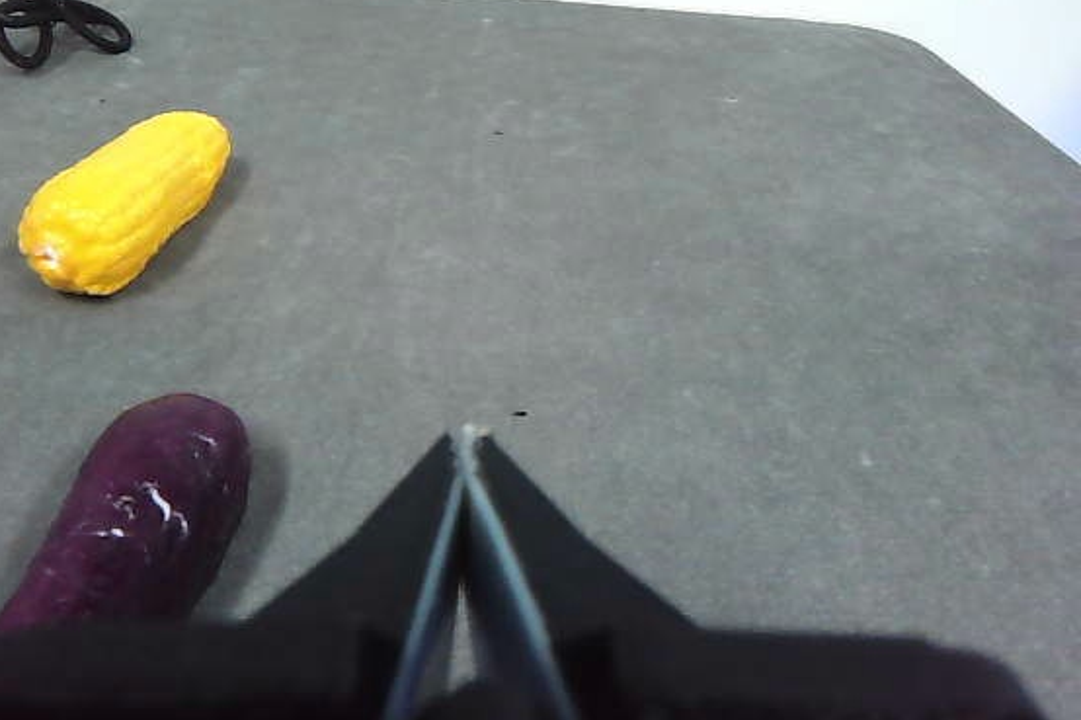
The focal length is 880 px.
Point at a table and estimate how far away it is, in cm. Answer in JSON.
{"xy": [767, 246], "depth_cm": 43.5}
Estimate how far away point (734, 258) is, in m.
0.421
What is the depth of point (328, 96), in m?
0.537
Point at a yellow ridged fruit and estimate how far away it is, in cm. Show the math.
Location: (125, 203)
Edges: (88, 157), (169, 238)
Apparent span = sqrt((169 - 88)**2 + (238 - 157)**2) = 115 px
Actual span ~ 4.4 cm
Depth = focal length * actual span / apparent span = 880 * 4.4 / 115 = 33.7 cm
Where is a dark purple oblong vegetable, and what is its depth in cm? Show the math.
Location: (137, 514)
Edges: (66, 495), (213, 580)
Apparent span = sqrt((213 - 66)**2 + (580 - 495)**2) = 170 px
Actual span ~ 4.2 cm
Depth = focal length * actual span / apparent span = 880 * 4.2 / 170 = 21.7 cm
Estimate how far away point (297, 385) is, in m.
0.316
